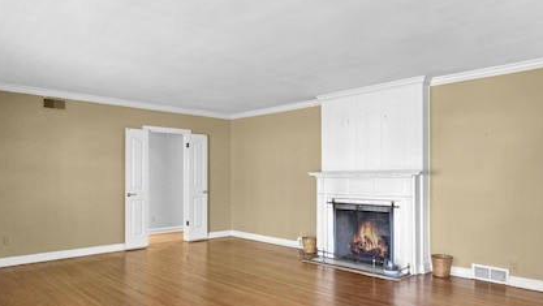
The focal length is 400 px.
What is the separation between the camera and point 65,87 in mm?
6127

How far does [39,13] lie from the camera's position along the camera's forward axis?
10.7 feet

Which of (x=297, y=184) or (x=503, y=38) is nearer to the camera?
(x=503, y=38)

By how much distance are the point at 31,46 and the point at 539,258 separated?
600cm

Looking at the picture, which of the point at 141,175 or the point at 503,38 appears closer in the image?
the point at 503,38

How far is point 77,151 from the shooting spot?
6.61 meters

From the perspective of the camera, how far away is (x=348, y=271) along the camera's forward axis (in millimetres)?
5459

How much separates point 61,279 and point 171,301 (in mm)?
1871

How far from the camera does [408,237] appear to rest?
5342 mm

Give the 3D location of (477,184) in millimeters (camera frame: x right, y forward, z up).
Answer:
(2646, 5061, -403)

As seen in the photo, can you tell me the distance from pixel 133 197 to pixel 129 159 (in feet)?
2.24

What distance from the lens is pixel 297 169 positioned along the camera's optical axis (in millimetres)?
7422

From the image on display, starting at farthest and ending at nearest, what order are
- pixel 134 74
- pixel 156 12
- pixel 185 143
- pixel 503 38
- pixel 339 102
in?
pixel 185 143 > pixel 339 102 > pixel 134 74 > pixel 503 38 > pixel 156 12

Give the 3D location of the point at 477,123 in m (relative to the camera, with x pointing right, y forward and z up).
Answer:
(2.66, 5.10, 0.38)

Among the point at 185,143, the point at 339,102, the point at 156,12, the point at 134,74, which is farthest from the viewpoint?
the point at 185,143

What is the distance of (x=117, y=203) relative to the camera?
23.0 feet

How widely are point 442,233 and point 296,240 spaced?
8.97ft

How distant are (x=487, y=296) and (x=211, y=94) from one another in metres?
4.75

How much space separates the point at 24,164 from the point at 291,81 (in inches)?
166

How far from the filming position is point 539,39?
3.85m

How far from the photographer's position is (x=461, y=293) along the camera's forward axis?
4408 millimetres

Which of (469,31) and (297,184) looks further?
(297,184)

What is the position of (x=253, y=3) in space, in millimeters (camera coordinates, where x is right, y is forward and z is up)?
(-137, 3055, 1137)
